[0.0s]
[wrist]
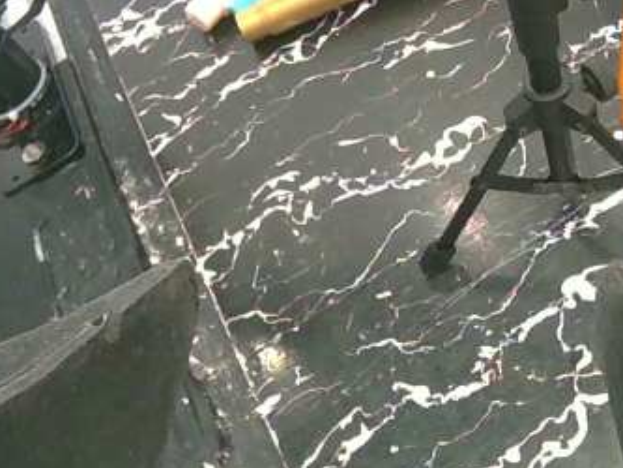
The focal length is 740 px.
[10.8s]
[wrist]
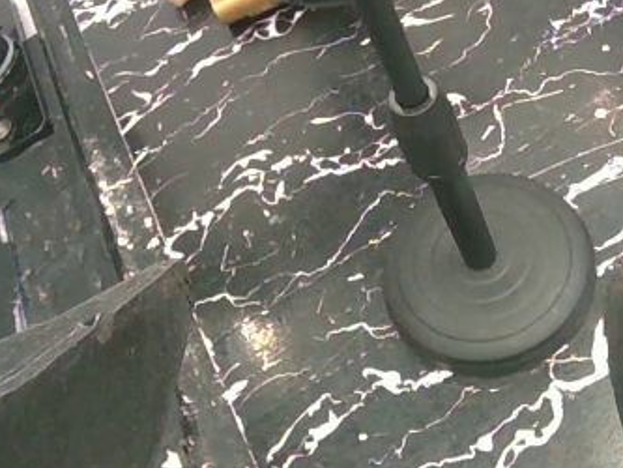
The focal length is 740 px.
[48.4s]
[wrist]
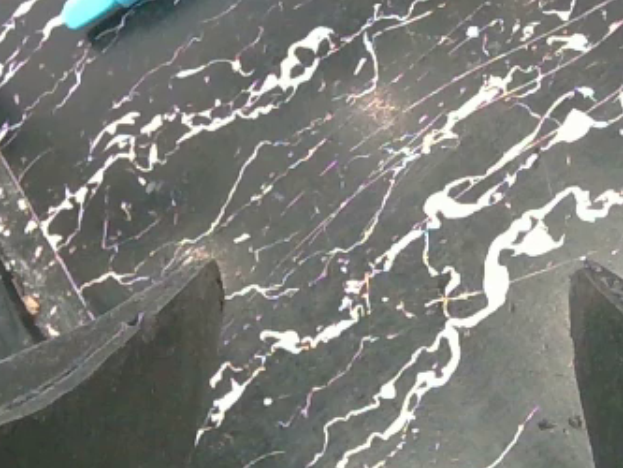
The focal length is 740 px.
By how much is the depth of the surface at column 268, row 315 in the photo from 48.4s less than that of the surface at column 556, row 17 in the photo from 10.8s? 2.5 inches
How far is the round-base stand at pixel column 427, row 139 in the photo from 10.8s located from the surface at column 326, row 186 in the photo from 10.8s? 7.2 inches
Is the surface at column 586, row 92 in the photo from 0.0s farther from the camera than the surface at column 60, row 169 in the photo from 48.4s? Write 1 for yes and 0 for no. 0
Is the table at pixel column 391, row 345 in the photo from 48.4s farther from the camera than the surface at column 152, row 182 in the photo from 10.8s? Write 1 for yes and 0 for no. 0
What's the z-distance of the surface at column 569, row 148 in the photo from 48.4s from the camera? 13.6 inches
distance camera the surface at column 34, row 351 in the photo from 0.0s 4.0 inches
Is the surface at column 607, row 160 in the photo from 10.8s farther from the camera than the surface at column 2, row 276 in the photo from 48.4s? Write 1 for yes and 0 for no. 0
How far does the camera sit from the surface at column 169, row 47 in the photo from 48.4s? 18.1 inches
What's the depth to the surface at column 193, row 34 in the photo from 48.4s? 18.0 inches
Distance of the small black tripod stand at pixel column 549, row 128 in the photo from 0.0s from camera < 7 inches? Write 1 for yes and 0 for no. 0
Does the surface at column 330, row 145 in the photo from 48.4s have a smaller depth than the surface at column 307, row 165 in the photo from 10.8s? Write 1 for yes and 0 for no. 1
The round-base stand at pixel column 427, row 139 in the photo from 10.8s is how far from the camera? 10.4 inches
